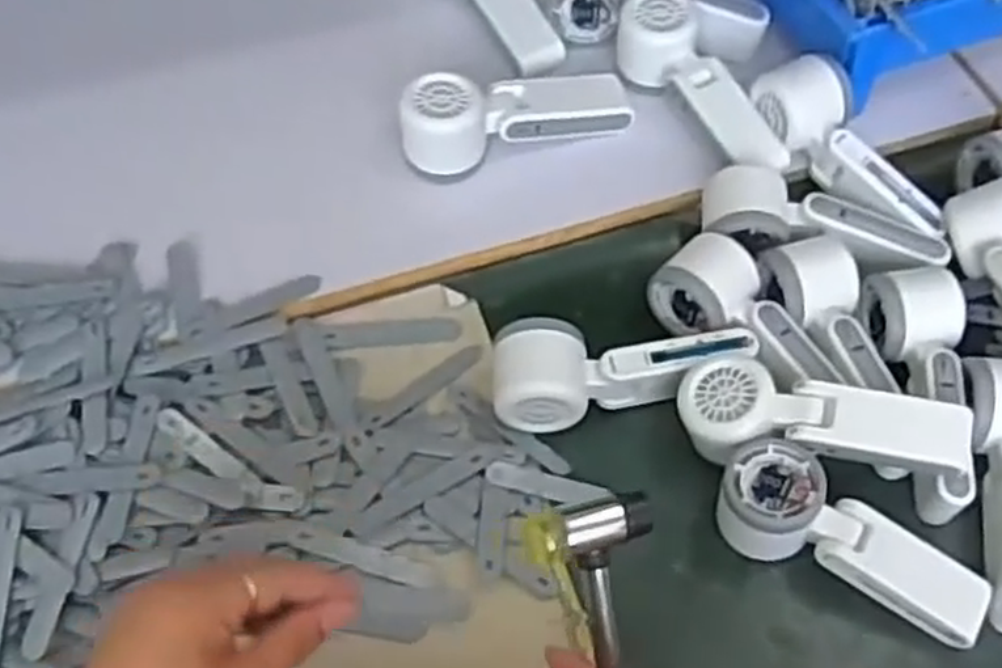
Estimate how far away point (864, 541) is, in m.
0.556
